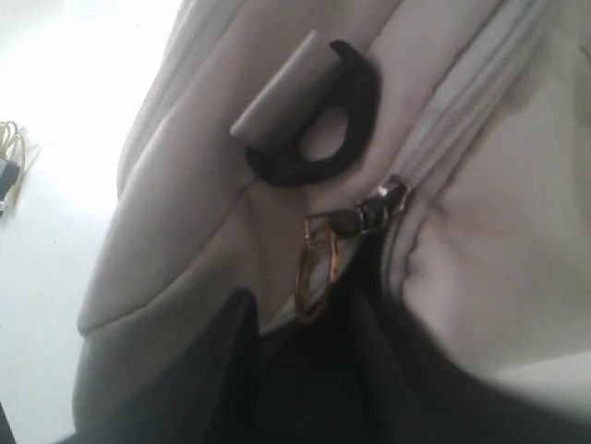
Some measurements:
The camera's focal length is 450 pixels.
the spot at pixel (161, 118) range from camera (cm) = 14.1
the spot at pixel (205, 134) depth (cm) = 14.1
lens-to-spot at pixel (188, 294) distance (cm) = 14.5
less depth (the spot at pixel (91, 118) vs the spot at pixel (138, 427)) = spot at pixel (138, 427)
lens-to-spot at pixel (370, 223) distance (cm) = 12.4
